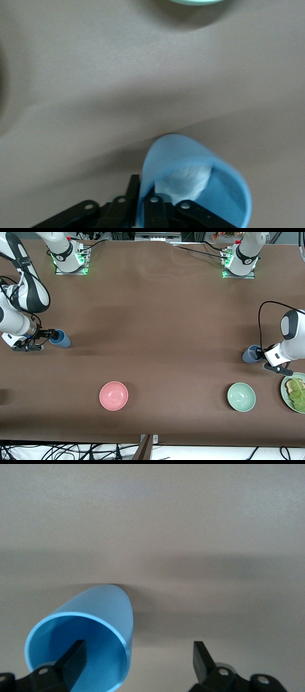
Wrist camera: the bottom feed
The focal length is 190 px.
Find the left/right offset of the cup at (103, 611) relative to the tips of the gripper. left 29mm
